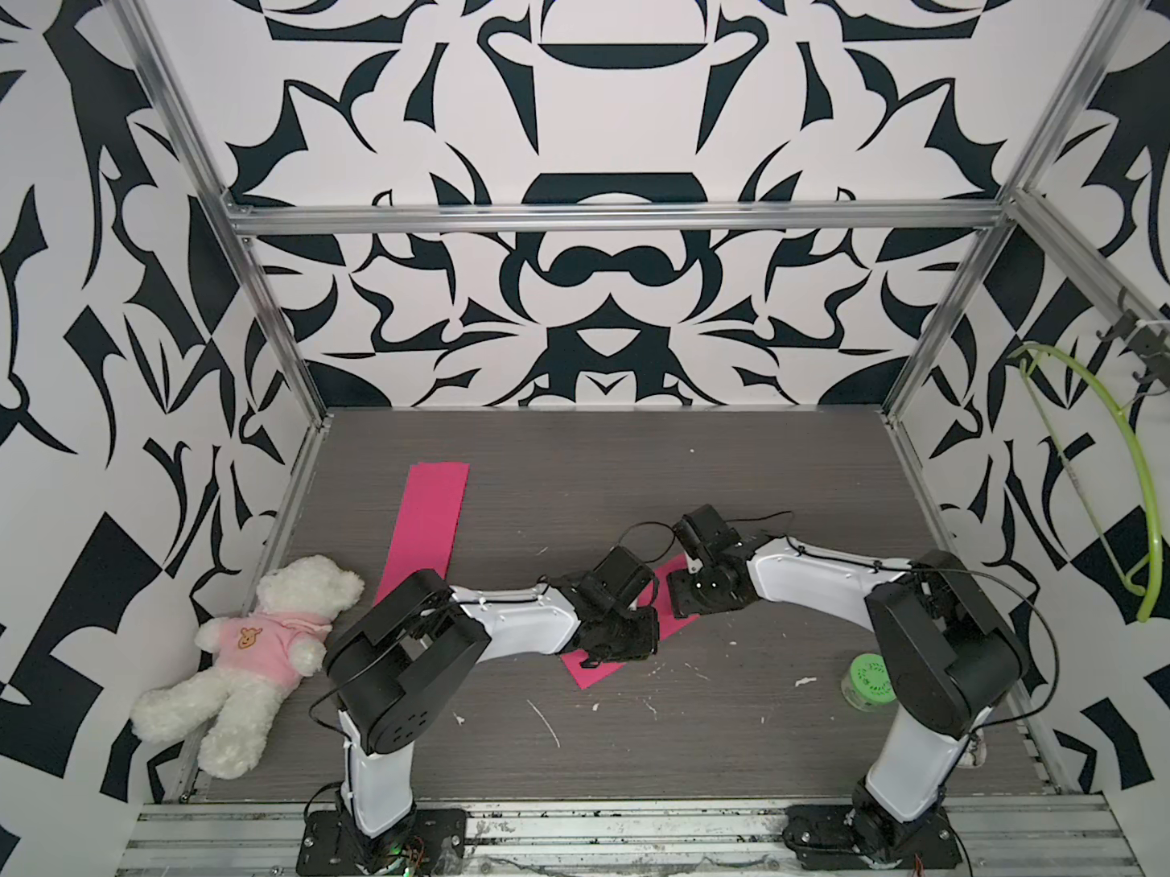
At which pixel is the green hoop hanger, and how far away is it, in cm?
(1022, 354), 90.9 cm
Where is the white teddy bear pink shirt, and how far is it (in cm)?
(259, 654), 83.1 cm
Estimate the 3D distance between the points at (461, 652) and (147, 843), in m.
0.621
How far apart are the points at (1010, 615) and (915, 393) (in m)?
0.455
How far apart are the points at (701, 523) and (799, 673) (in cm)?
29.7
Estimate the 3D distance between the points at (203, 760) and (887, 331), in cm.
125.9
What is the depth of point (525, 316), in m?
1.105
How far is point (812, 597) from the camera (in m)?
0.615
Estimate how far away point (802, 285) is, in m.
1.061
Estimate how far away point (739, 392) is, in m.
1.246
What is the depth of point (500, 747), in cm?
83.6
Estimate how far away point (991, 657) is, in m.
0.500
